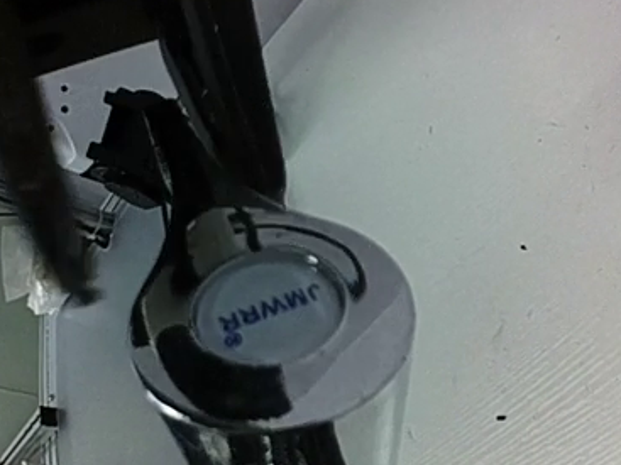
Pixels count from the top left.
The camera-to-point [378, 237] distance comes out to 412 millimetres.
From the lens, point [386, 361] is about 72 millimetres away.
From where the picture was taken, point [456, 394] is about 323 millimetres away.
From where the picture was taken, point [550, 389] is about 280 millimetres away.
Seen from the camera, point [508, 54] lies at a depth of 367 millimetres.
